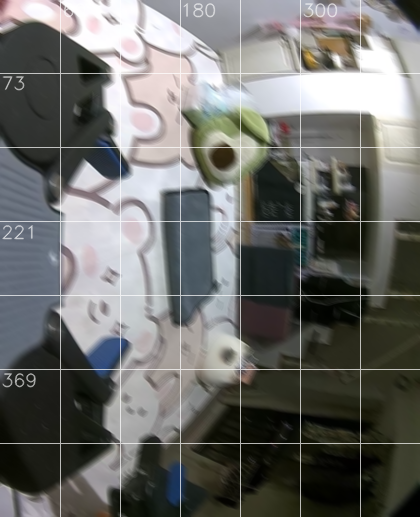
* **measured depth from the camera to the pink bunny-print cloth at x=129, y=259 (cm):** 41.0
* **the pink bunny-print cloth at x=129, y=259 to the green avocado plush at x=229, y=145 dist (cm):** 33.1
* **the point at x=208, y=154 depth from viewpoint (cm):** 51.0
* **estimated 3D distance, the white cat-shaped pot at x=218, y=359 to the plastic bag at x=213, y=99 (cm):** 66.0
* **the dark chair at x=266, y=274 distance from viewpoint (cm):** 133.0
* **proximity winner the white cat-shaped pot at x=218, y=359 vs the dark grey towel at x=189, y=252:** dark grey towel
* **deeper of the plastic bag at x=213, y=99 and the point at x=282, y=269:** point at x=282, y=269
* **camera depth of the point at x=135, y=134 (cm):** 38.5
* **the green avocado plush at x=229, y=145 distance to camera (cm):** 49.3
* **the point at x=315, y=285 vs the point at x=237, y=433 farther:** point at x=237, y=433
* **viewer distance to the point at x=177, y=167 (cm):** 49.2
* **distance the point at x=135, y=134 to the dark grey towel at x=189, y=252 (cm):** 27.3
